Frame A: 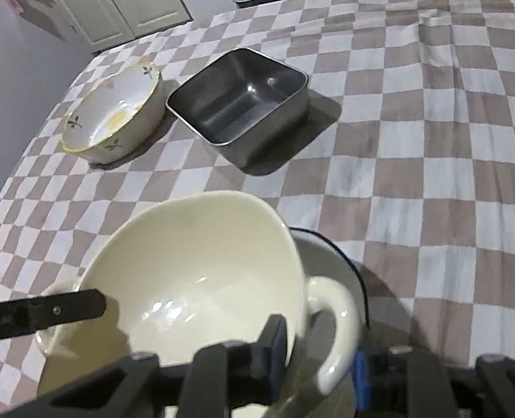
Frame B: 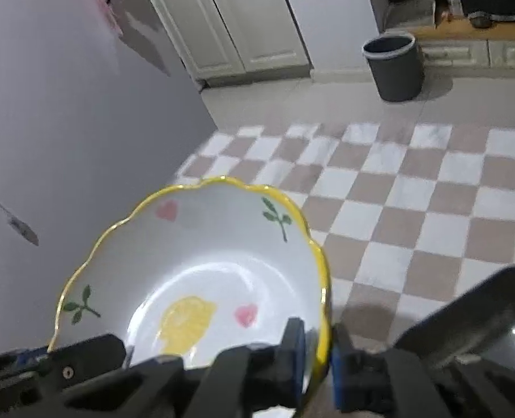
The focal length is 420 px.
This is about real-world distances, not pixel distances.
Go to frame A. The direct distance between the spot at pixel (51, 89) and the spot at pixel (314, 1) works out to 0.926 m.
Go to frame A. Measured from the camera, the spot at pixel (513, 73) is 0.327 m away.
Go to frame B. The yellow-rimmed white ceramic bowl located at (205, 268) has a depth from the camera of 0.197 m.
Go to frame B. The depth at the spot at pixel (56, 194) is 0.840 m.
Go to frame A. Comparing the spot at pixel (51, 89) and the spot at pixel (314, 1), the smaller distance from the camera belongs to the spot at pixel (314, 1).
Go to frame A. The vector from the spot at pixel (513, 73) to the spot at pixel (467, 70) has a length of 0.045 m.
